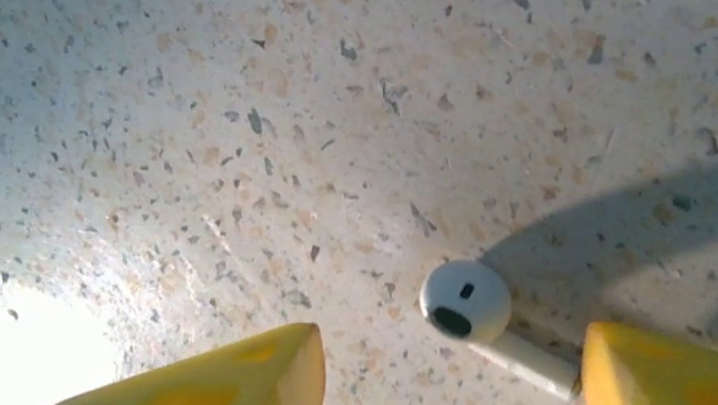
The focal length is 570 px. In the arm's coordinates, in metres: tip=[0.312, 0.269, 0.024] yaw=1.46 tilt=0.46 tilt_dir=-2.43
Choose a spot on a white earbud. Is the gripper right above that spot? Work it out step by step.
White earbud: pixel (465, 301)
Spot straight below the gripper: (460, 340)
Error right in the picture ~ 0.000 m
Error up in the picture ~ 0.006 m
Picture right, in the arm's axes = (cos(yaw), sin(yaw)) = (cos(1.46), sin(1.46)) = (0.111, 0.994)
Picture up, in the arm's axes = (-sin(yaw), cos(yaw)) = (-0.994, 0.111)
Move = error right * picture right + error up * picture up = 0.000 * (0.111, 0.994) + 0.006 * (-0.994, 0.111) = (-0.006, 0.001) m
Goal = tip + move = (0.312, 0.269) + (-0.006, 0.001) = (0.306, 0.270) m
Distance to move = sqrt((-0.006)**2 + 0.001**2) = 0.006 m
Lined up (within 0.02 m)? 0.006 < 0.02, so yes
